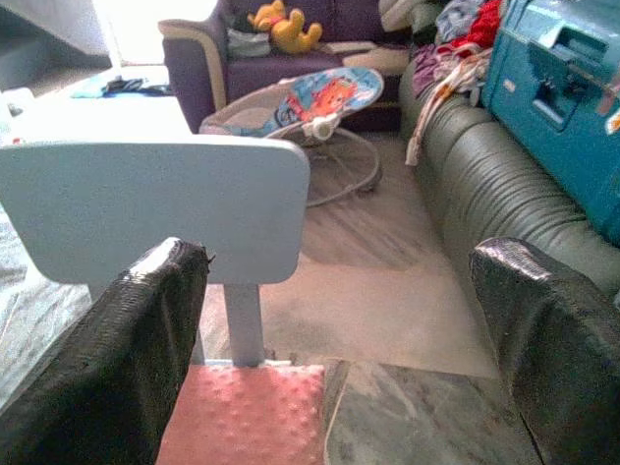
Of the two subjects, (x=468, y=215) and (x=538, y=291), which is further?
(x=468, y=215)

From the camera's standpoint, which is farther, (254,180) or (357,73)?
(357,73)

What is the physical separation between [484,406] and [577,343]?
0.942 meters

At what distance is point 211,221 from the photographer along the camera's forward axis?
480 millimetres

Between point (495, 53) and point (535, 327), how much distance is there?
3.432 ft

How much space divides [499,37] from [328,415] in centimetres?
93.9

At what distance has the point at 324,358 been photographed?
955 mm

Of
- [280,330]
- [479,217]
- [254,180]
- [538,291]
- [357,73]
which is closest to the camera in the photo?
[538,291]

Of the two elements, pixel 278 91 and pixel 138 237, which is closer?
pixel 138 237

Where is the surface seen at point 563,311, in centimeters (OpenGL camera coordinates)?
(4.3, -1.3, -6.7)

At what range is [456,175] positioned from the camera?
3.093ft

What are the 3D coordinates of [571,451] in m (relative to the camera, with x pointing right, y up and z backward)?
(0.044, -0.037, -0.068)

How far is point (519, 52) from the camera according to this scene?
83.5 centimetres

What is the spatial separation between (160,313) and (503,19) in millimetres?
1093

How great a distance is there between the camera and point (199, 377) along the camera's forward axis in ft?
1.733

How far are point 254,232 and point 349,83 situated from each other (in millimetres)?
1103

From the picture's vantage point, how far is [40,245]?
0.495m

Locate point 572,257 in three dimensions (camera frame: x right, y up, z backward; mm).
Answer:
(398, -37, -598)

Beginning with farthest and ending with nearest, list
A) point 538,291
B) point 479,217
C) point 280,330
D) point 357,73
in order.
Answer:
point 357,73
point 280,330
point 479,217
point 538,291

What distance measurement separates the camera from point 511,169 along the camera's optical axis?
2.609 ft

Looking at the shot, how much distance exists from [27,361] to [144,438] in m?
1.127

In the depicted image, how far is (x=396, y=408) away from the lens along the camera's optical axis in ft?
2.842

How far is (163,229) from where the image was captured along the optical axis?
1.589 ft
